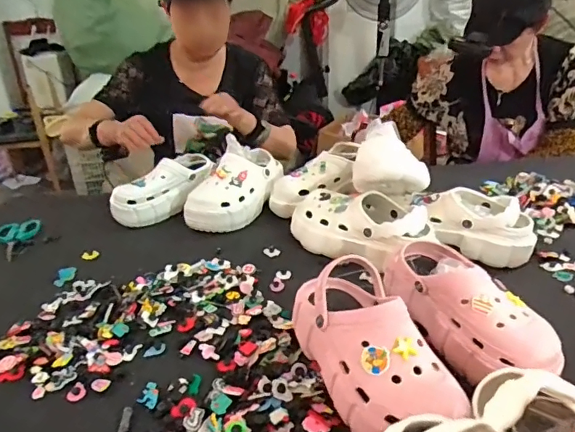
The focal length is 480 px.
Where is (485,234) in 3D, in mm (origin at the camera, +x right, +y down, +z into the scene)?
(323, 30, 798)

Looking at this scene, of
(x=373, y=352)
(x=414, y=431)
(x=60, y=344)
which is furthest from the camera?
(x=60, y=344)

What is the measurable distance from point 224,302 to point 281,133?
0.610 m

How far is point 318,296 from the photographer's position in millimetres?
570

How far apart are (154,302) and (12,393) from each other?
217 millimetres

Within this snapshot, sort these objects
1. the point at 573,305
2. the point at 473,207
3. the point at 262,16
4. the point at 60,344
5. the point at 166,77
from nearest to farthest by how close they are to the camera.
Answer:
the point at 60,344 → the point at 573,305 → the point at 473,207 → the point at 166,77 → the point at 262,16

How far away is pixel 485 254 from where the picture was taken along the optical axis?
80.3 cm

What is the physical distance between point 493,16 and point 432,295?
0.869m

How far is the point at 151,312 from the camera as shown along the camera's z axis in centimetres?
70.6

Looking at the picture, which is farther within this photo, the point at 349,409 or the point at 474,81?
the point at 474,81

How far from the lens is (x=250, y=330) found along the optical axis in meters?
0.672

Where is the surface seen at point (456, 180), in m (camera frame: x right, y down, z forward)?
(0.519, -0.108, 1.503)

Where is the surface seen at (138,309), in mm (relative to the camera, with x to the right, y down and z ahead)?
(-221, 139, 705)

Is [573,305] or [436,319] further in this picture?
[573,305]

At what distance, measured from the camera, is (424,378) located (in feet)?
1.593

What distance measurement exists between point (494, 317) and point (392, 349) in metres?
0.145

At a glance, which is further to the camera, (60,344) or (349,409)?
(60,344)

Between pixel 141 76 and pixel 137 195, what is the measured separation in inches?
17.99

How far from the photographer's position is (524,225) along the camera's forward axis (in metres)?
0.793

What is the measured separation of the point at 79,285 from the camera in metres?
0.766

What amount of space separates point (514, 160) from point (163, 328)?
3.624 feet

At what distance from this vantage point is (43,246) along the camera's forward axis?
92.9 centimetres

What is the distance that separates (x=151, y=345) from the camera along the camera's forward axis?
0.656 meters
